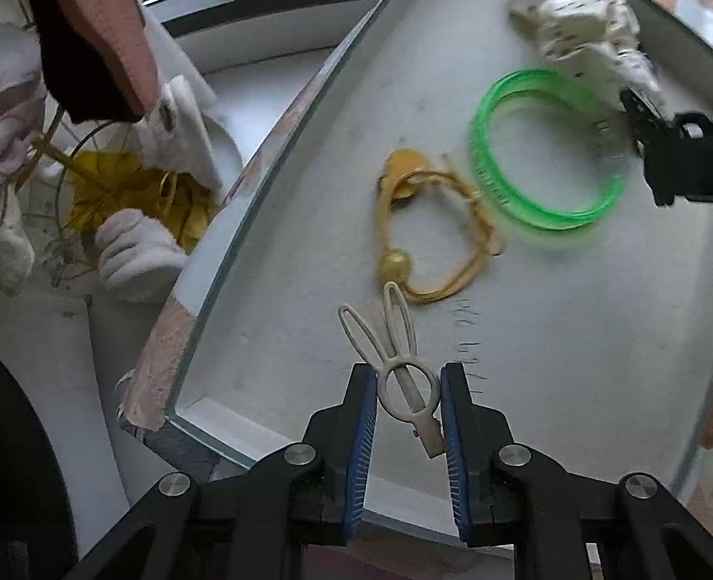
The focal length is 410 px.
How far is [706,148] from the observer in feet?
0.26

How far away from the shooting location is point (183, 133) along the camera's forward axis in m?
0.55

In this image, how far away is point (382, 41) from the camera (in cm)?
17.4

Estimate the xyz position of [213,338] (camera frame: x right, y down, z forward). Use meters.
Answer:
(-0.055, 0.018, 0.150)

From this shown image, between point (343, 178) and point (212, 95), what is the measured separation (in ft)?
2.29

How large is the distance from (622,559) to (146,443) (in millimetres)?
195

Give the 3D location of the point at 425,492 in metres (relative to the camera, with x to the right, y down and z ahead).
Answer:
(0.027, 0.088, 0.161)

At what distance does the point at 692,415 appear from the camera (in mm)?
139

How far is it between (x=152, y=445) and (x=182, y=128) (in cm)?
51.0

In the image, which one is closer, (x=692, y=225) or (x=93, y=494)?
(x=692, y=225)

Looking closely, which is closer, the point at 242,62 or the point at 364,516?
the point at 364,516

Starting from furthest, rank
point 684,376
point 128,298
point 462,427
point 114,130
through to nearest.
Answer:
point 114,130 > point 128,298 > point 684,376 > point 462,427

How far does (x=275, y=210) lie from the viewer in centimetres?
15.7

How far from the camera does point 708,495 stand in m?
0.16

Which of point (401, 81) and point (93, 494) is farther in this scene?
point (93, 494)

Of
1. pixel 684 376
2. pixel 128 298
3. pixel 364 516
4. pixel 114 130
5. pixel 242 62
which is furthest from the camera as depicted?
pixel 242 62

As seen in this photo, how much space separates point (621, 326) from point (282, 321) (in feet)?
0.51

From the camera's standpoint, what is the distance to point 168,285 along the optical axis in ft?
1.92

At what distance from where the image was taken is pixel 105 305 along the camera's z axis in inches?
28.36

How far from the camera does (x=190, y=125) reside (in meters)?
0.55

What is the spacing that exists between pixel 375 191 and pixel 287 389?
9.0 centimetres

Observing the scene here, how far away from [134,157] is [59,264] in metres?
0.28

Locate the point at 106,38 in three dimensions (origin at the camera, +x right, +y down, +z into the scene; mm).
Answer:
(-225, -207, 257)
